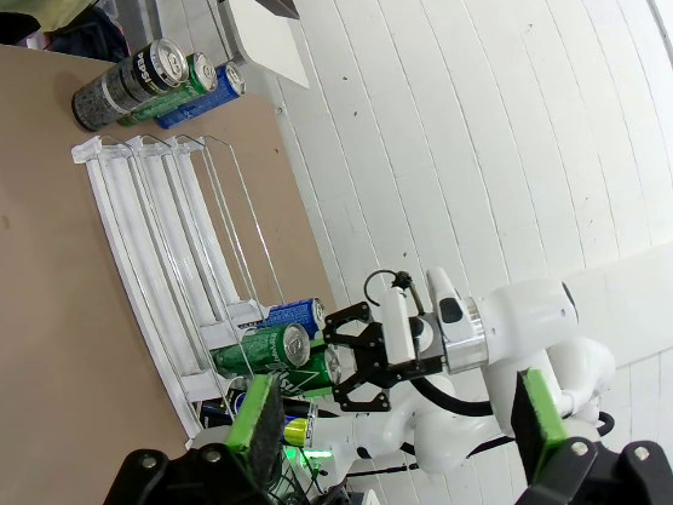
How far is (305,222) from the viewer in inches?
43.14

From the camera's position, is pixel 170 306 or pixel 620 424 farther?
pixel 620 424

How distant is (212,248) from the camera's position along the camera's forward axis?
0.645 m

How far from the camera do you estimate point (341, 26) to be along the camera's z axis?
182.5 centimetres

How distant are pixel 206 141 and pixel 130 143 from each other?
0.244m

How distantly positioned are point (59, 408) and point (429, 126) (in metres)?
1.815

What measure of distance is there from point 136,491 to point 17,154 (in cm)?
40.3

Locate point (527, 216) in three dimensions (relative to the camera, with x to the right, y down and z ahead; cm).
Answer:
(86.7, -16.8, 185.8)

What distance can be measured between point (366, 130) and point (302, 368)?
157.2 centimetres

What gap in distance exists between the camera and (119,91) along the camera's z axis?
0.396 m

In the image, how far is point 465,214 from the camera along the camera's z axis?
1922 mm

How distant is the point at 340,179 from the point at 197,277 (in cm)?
148.8

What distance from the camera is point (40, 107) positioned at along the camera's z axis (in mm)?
378

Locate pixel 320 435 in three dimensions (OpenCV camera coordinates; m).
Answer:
(-0.041, 0.450, 1.013)

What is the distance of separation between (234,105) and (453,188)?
1277 millimetres

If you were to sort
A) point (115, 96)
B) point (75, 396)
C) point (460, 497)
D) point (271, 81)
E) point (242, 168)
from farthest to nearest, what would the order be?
1. point (460, 497)
2. point (271, 81)
3. point (242, 168)
4. point (115, 96)
5. point (75, 396)

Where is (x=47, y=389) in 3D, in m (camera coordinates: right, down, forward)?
(-0.261, 0.122, 0.322)

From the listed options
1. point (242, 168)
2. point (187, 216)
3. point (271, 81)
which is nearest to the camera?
point (187, 216)

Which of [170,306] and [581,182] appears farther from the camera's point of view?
[581,182]

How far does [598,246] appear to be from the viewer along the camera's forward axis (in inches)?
71.27

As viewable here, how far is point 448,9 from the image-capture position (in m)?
1.705

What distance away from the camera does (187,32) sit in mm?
1957

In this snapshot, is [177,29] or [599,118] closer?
[599,118]
